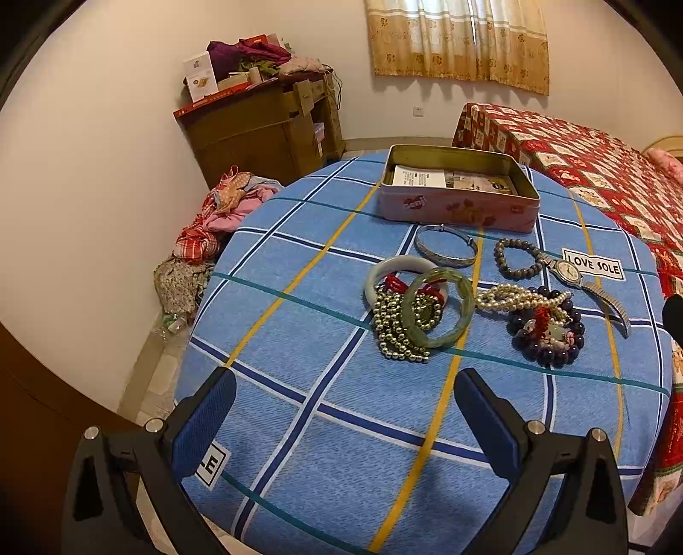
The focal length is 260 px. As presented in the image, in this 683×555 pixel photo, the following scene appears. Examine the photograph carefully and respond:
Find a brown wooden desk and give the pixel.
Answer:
(261, 128)

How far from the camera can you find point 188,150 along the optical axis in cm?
105.7

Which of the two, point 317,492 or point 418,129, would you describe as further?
point 418,129

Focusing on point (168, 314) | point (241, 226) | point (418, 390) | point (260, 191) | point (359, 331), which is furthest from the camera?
point (260, 191)

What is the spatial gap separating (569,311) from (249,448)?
0.291 m

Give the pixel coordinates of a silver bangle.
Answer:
(446, 252)

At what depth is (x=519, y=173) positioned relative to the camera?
11.34 inches

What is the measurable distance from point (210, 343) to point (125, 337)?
98.7 cm

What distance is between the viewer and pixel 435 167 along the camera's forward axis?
0.383 meters

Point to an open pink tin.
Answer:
[459, 188]

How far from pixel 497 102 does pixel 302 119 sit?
1.733 m

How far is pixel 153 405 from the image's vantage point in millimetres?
824

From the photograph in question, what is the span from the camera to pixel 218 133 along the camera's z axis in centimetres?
102.0

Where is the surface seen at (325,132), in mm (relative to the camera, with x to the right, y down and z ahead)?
(-139, -1225, 1724)

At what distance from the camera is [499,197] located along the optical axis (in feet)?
0.802

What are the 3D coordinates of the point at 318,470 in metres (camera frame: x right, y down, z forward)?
(-0.016, 0.108, 0.134)

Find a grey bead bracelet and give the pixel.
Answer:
(517, 258)

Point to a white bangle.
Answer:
(399,267)

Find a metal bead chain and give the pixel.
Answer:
[395, 333]

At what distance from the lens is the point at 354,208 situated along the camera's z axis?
335 mm

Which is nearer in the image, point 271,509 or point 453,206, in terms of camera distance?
point 271,509

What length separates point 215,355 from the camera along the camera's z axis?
20.4cm

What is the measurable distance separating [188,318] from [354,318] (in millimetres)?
1064
